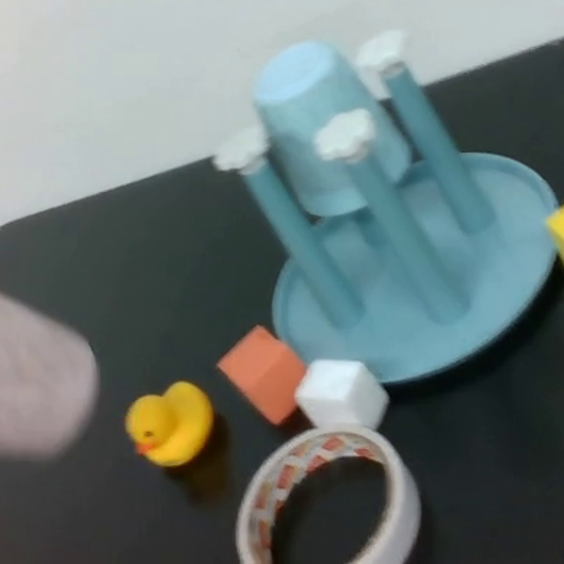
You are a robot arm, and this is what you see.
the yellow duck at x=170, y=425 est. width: 40 mm.
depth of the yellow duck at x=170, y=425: 446 mm.
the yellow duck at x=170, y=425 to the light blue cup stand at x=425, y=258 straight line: 156 mm.
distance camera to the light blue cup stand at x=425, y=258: 405 mm.
